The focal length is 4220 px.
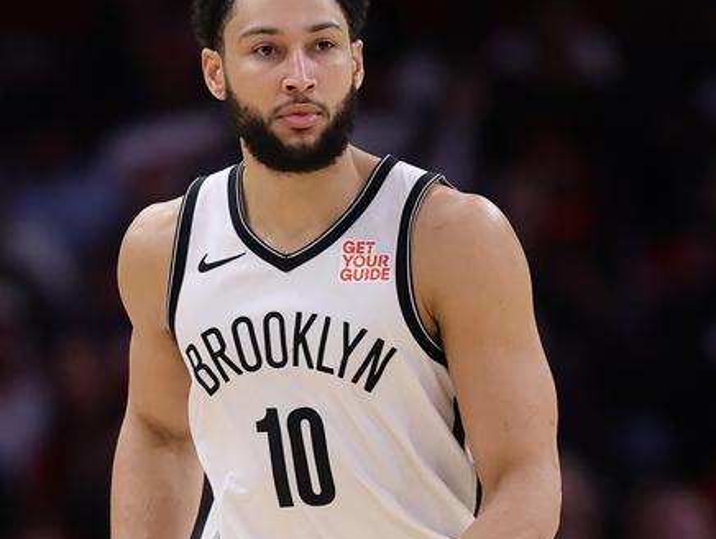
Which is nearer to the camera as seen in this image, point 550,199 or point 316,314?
point 316,314

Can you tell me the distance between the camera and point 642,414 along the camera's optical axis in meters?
21.0

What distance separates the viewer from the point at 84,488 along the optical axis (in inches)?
781

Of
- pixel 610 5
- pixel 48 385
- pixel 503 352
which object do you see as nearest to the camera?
pixel 503 352

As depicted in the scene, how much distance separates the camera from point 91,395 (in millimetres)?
20228

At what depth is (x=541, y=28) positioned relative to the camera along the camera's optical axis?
23.7 meters

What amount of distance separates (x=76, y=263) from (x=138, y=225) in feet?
40.2

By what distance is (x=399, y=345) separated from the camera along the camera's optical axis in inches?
382

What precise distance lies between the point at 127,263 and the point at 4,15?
1536 cm

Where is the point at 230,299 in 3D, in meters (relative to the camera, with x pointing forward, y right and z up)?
(10.06, -0.30, -0.07)

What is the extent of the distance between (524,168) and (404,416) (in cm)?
1260

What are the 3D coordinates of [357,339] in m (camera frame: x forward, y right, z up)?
(9.71, 0.00, -0.16)

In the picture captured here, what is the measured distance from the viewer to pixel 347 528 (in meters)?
9.81

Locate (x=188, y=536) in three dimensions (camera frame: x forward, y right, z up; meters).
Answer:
(10.85, -0.44, -0.69)

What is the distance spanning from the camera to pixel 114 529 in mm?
10720

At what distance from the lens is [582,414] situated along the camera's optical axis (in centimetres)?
2065

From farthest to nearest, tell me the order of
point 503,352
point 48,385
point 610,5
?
point 610,5 → point 48,385 → point 503,352

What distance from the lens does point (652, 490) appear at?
1965cm

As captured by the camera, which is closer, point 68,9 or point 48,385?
point 48,385

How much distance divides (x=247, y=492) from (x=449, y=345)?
0.65 m

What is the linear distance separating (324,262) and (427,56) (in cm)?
1427

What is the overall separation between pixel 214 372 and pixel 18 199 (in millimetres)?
13403

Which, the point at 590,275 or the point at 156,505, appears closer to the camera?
the point at 156,505
